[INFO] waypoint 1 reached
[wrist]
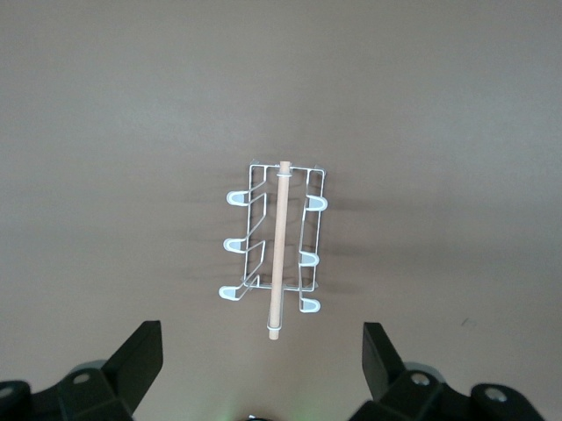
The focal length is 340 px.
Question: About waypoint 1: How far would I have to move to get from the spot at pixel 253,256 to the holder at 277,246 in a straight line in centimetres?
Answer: 19.8 centimetres

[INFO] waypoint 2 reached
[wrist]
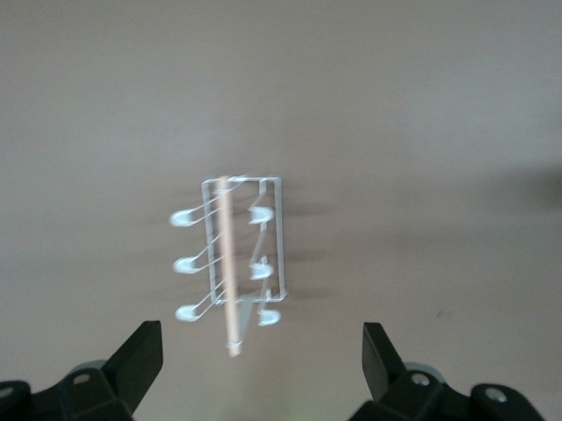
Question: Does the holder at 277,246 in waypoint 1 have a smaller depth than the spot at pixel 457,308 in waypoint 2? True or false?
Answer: True

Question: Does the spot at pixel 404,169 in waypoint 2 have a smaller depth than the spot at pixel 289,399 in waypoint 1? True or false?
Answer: True

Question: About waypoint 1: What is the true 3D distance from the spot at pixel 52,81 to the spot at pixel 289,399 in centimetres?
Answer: 75.4 centimetres

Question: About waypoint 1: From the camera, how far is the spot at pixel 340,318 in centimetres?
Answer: 65.7 centimetres

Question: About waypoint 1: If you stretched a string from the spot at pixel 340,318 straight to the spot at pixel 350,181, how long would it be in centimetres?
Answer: 26.6 centimetres

